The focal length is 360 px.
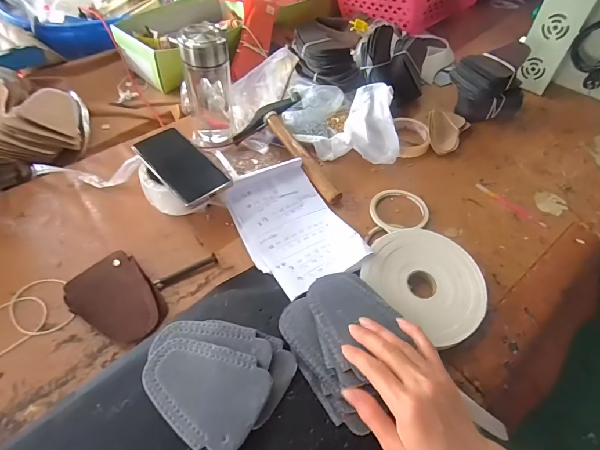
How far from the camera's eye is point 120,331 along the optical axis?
0.45m

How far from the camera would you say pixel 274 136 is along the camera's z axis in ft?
2.14

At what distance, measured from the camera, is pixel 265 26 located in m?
0.85

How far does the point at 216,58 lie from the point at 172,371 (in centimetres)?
42.1

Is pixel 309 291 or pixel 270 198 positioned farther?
pixel 270 198

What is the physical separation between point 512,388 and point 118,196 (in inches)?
25.50

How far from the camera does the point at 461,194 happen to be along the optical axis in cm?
58.8

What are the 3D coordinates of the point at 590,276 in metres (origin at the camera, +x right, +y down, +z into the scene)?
(0.437, 0.077, 0.512)

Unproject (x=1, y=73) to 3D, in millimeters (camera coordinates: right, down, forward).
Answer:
(-510, -262, 658)

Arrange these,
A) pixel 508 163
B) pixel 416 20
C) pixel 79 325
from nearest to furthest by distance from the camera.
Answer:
pixel 79 325 < pixel 508 163 < pixel 416 20

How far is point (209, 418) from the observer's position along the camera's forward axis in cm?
36.4

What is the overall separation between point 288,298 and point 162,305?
16.1 cm

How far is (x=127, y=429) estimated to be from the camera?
38.1cm

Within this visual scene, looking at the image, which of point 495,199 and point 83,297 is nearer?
point 83,297

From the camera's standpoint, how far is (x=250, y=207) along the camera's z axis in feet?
1.83

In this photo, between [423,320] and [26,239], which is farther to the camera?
[26,239]

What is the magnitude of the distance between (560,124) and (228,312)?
73.9 centimetres

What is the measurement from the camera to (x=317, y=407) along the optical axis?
38.5 centimetres

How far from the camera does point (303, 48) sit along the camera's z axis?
0.72 metres

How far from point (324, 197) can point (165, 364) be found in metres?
0.32

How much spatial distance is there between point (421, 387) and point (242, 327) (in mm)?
208

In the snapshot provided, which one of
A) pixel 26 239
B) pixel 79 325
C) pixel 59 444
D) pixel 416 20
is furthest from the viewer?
pixel 416 20

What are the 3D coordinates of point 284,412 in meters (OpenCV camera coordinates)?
(-0.014, 0.194, 0.384)
